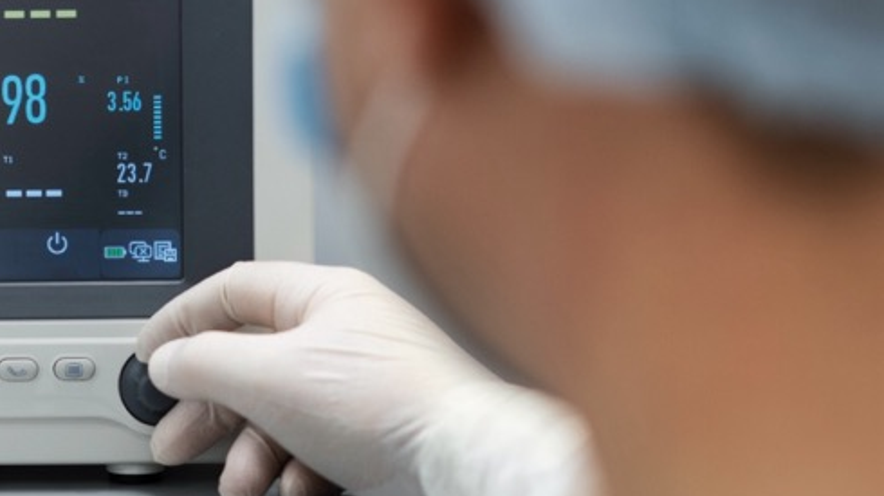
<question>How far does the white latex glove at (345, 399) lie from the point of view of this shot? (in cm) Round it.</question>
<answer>124</answer>
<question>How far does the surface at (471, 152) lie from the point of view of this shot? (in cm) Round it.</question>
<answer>81</answer>
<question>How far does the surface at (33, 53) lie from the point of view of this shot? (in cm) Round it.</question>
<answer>129</answer>
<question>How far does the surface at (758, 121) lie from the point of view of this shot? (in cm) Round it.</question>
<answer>77</answer>
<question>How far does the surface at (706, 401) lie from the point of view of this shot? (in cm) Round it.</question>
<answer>77</answer>
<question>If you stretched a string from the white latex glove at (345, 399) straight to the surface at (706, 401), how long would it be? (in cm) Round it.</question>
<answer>47</answer>
